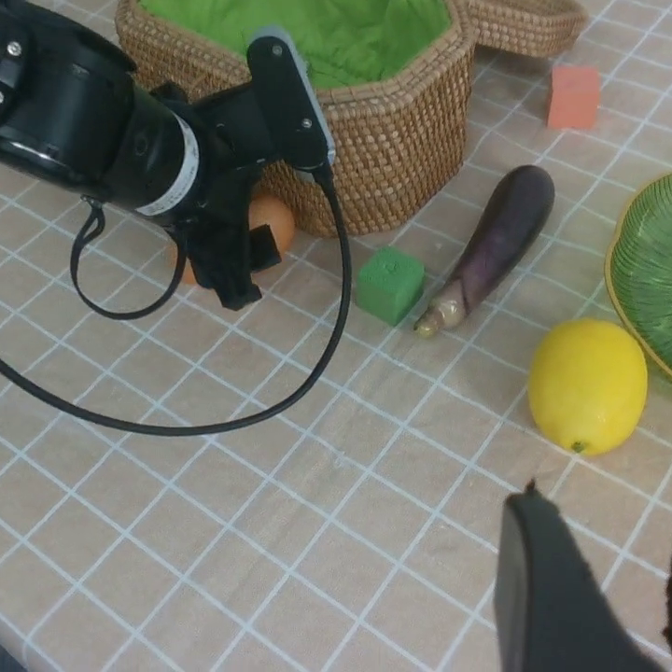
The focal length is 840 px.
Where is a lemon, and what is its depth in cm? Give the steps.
Location: (588, 374)
Endpoints: (588, 318), (588, 455)
Apparent span = 455 - 318 = 137 px
Real span ≈ 8.0 cm
Distance = focal length · real span / apparent span = 840 · 8.0 / 137 = 49.1 cm
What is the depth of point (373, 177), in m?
0.60
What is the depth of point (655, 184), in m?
0.60
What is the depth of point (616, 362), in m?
0.48
